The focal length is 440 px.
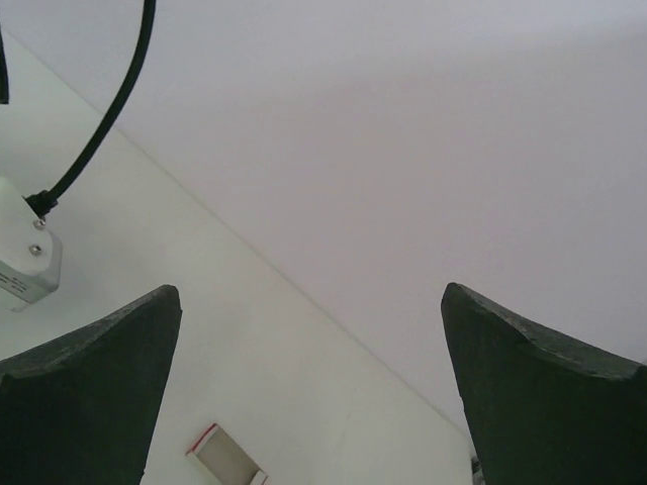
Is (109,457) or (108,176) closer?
(109,457)

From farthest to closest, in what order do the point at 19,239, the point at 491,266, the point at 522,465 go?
the point at 491,266, the point at 19,239, the point at 522,465

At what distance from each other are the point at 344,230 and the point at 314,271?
0.078 meters

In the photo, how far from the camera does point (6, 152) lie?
1.478 feet

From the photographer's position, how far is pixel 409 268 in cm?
59.6

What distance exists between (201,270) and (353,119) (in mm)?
263

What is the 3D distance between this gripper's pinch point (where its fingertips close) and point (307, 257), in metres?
0.475

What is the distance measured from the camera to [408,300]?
61.3 centimetres

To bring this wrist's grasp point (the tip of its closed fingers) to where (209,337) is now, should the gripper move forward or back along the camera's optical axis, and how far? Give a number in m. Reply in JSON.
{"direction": "forward", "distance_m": 0.313}

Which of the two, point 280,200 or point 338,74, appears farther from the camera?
point 280,200

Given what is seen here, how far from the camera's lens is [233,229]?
63.4cm

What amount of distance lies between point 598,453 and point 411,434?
22.42 inches

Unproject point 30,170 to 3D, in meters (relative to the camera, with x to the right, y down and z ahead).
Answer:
(-0.312, -0.077, 0.454)

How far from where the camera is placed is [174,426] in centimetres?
36.7

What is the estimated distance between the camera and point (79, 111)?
58.3cm

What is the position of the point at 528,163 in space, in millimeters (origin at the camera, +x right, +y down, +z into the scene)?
(241, -93, 514)

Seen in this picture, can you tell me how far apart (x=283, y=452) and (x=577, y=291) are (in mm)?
413

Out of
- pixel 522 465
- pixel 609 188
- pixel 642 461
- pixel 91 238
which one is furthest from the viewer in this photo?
pixel 609 188

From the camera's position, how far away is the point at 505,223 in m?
0.545

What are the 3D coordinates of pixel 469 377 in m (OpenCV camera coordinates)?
(0.042, 0.039, 0.125)

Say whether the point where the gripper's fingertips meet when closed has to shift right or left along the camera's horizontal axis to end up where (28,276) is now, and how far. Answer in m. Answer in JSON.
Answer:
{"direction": "left", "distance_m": 0.130}

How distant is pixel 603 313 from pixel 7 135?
0.742 metres

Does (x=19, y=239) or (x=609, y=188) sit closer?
(x=19, y=239)

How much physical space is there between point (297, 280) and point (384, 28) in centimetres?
35.0

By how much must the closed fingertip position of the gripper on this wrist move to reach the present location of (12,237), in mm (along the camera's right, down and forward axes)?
(-136, -19, 42)

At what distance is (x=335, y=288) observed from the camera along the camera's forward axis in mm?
633

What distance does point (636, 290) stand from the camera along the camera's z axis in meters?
0.540
